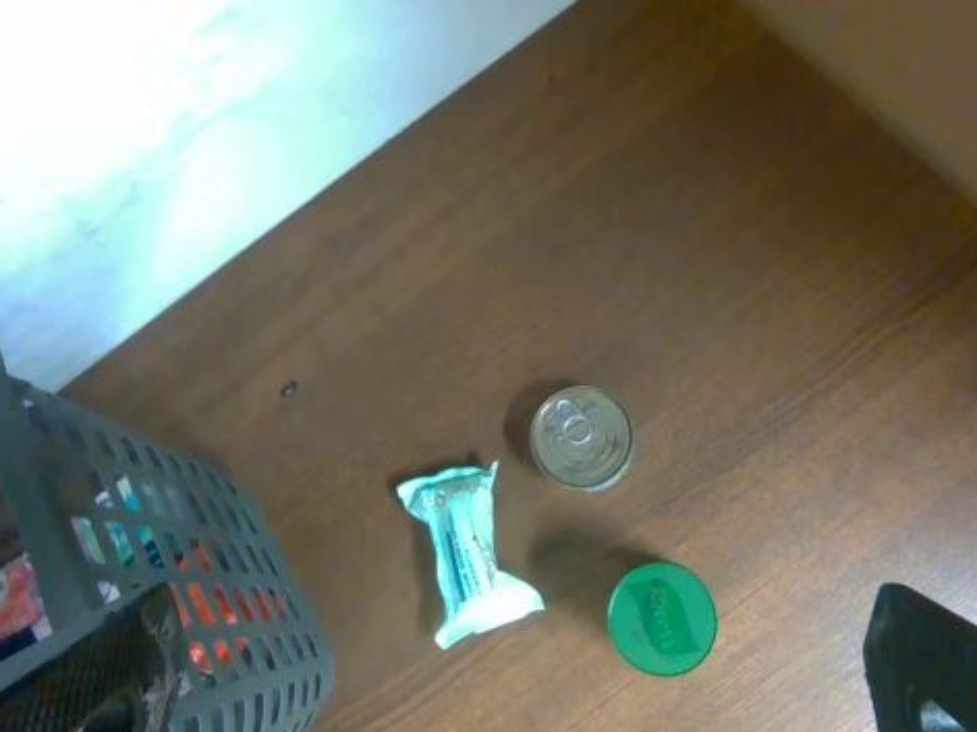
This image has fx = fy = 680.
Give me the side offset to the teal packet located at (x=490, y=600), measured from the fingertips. Left by 2.8 cm
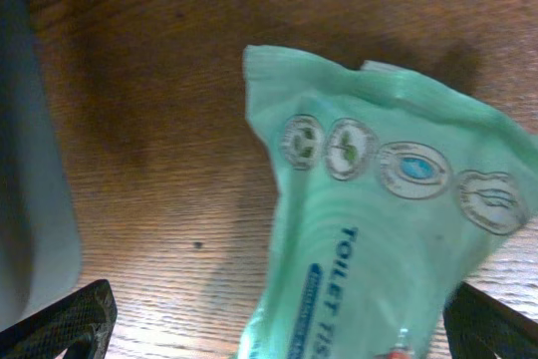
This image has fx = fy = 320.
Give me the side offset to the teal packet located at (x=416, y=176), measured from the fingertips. Right by 2.9 cm
